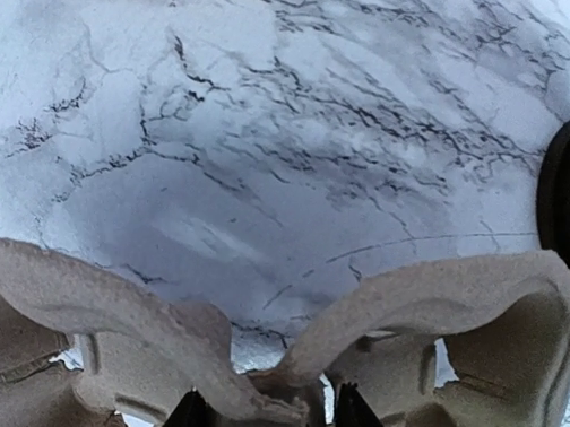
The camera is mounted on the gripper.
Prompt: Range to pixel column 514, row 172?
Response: The camera is 15.2 cm from pixel column 514, row 172.

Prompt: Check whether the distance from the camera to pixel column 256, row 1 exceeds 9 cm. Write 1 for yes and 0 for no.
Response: 1

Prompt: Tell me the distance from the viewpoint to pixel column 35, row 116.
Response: Pixel column 35, row 116 sits about 13.5 cm away.

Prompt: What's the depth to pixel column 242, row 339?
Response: Depth: 14.7 cm.

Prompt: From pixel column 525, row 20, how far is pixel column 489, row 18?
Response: The distance is about 2.3 cm.

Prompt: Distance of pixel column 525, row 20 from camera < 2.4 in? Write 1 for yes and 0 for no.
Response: 0

